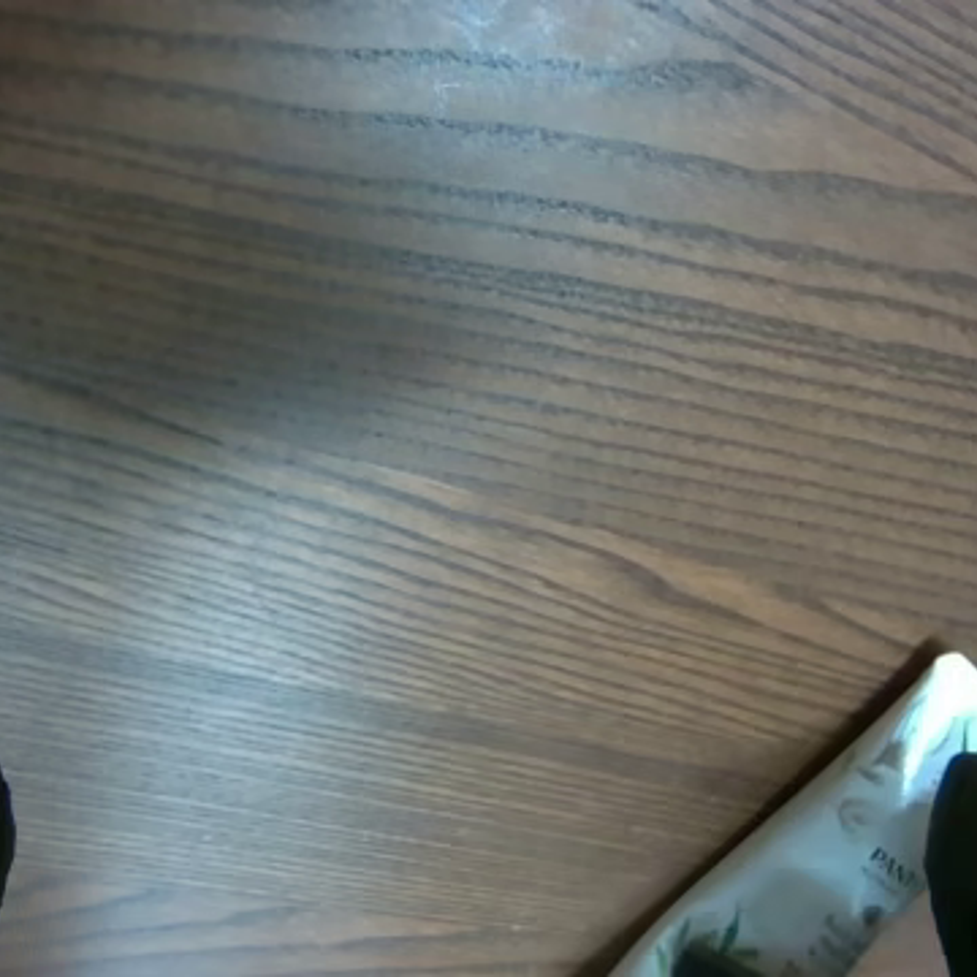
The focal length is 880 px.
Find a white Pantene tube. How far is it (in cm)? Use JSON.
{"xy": [791, 907], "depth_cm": 31.7}
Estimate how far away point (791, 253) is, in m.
0.221
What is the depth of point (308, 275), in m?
0.202
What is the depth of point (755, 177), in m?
0.211
